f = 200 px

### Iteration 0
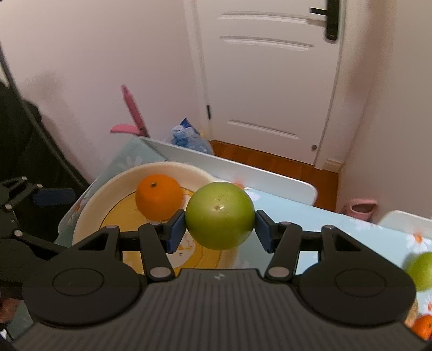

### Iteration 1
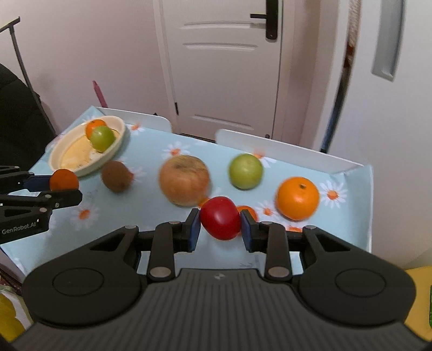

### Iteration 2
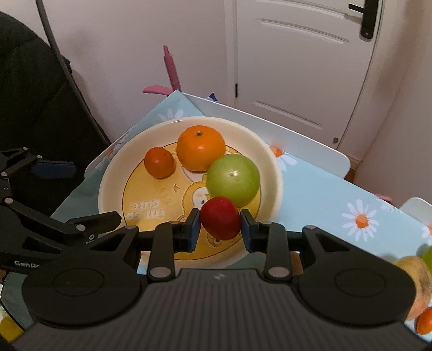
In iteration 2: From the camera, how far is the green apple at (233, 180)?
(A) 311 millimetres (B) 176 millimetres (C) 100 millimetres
(B)
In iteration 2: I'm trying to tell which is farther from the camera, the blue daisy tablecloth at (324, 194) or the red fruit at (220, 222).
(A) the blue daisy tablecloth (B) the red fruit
(A)
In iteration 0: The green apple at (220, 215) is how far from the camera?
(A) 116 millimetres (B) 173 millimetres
(A)
